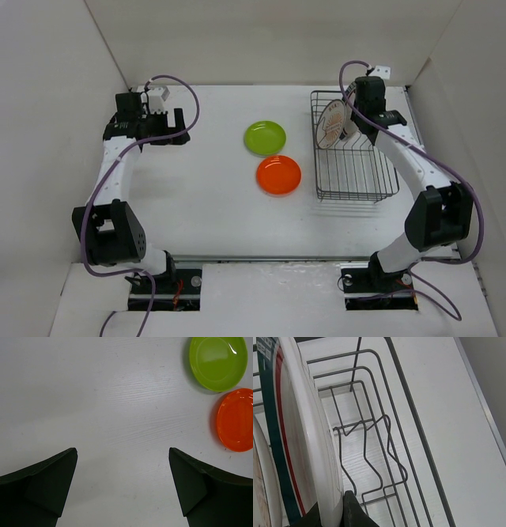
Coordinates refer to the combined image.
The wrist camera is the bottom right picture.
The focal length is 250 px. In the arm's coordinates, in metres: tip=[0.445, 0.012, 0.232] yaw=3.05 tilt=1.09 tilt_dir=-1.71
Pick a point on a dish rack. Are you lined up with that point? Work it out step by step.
Dish rack: pixel (422, 436)
Going straight down, the gripper lands at: (339, 496)
Gap right in the image ≈ 0.095 m
Gap up in the image ≈ 0.072 m
Image right, in the arm's axes = (cos(yaw), sin(yaw)) = (cos(3.05), sin(3.05)) = (-0.996, 0.091)
Image up, in the arm's axes = (-sin(yaw), cos(yaw)) = (-0.091, -0.996)
Move = gap right * image right + gap up * image up = 0.095 * (-0.996, 0.091) + 0.072 * (-0.091, -0.996) = (-0.101, -0.063) m
New position = tip + move = (0.445, 0.012) + (-0.101, -0.063) = (0.344, -0.051) m
Distance to move = sqrt((-0.101)^2 + (-0.063)^2) = 0.119 m
Lined up (within 0.02 m)? 0.119 >= 0.02, so no
